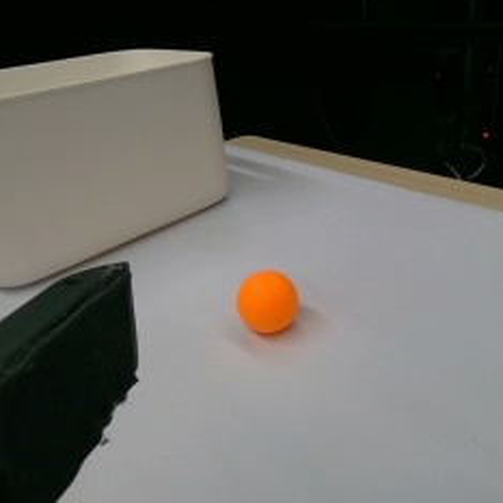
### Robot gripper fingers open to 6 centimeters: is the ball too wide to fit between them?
no

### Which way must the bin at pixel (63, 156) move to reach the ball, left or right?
right

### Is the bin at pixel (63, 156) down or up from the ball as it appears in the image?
up

